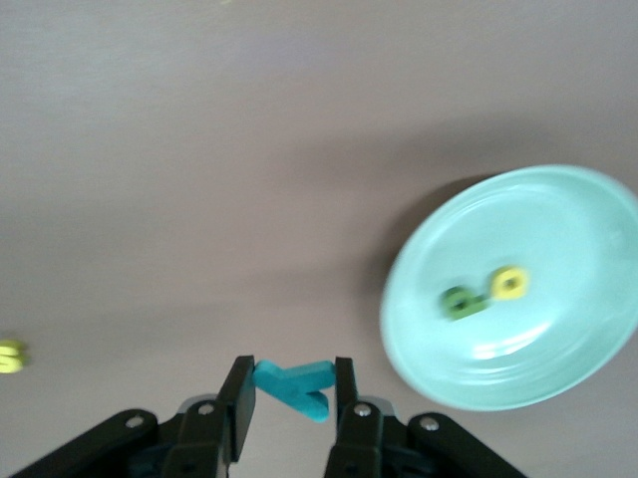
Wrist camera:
Question: Let me know the depth of the green plate seen at (518,289). (in centimetres) Just the number.
Answer: 29.1

Question: At what distance from the camera does point (341,93) appear? (in centimetres) Just the number.
Answer: 24.5

Question: Distance of point (515,214) relative to the green plate seen at (518,289)? (in centimetres) Just the number.
Answer: 5.8

Question: how far is it point (322,128) to point (205,167)
(in centimetres) Just the number.
Answer: 8.1

Question: depth of point (484,132)
(in centimetres) Just the number.
Answer: 26.0

Question: I'd like the distance from the camera to point (515,214). (in centimetres) Just the number.
Answer: 27.7

Question: depth of point (205,167)
(in centimetres) Just the number.
Answer: 25.5

Question: Give me the depth of point (322,128). (in centimetres) Just the number.
Answer: 25.1

